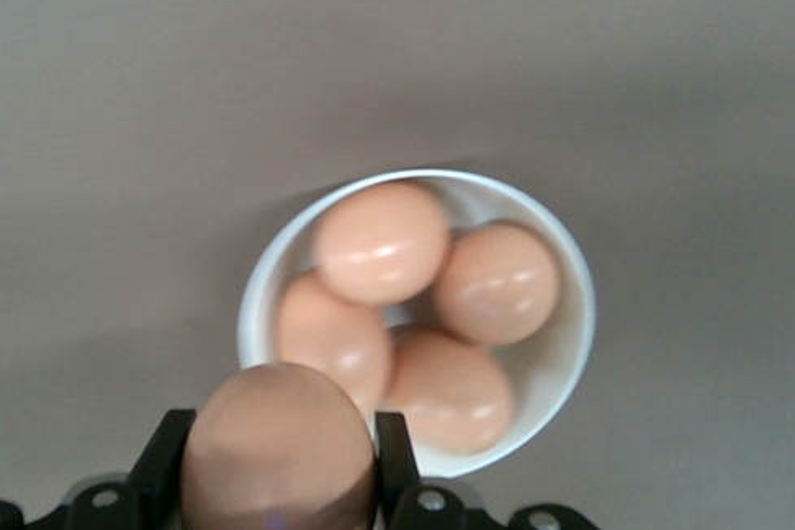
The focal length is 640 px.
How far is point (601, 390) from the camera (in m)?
0.279
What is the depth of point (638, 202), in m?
0.254
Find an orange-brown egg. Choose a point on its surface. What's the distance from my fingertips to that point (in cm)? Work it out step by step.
Where the fingertips would meet: at (287, 445), depth ≈ 16.4 cm
Orange-brown egg: at (498, 285), depth ≈ 21.2 cm
Forward = object depth - fingertip depth = 21.2 - 16.4 = 4.8 cm
Right of the fingertips ≈ 6.7 cm
Down from the fingertips ≈ -3.6 cm
Distance = √(forward² + right² + down²) = √(4.8² + 6.7² + (-3.6)²) = 9.0 cm
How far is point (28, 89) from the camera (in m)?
0.232
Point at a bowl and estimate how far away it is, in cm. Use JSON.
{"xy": [545, 363], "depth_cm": 23.2}
